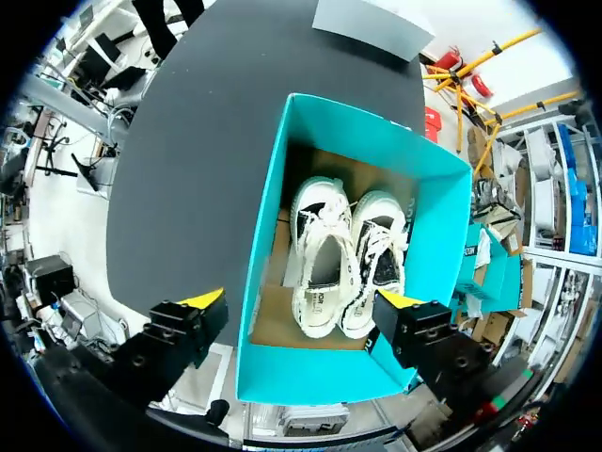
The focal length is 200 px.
| estimated depth of the shoe at (326, 287) | 270 millimeters. |
| width (the shoe at (326, 287)) | 78 millimeters. |
| range to the shoebox at (285, 367) | 282 millimeters. |
| Distance (the shoe at (326, 287), the shoebox at (285, 367)) | 176 millimeters. |
